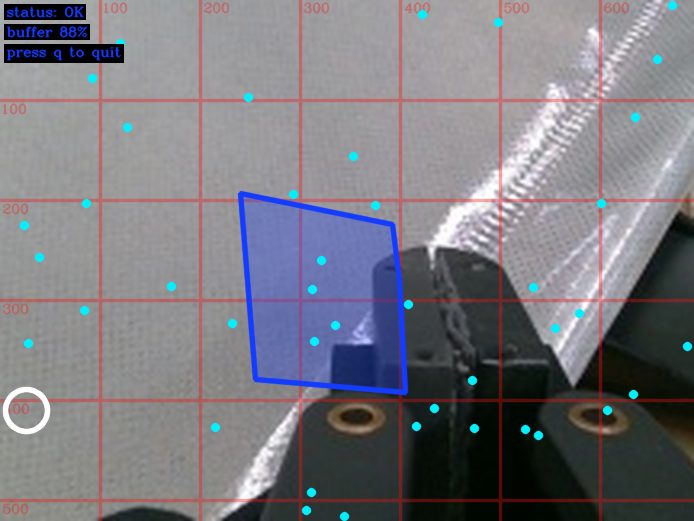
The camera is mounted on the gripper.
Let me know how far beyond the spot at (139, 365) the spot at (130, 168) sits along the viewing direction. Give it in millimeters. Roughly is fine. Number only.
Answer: 22
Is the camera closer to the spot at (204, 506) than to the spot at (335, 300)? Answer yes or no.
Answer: yes
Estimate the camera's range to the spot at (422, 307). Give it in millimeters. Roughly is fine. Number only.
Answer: 92
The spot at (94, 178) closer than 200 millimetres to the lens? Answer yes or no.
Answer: yes
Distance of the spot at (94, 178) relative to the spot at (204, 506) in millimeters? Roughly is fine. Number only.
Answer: 66
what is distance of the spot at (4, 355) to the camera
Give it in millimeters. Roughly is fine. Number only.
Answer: 112
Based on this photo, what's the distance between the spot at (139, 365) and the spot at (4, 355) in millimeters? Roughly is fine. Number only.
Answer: 21
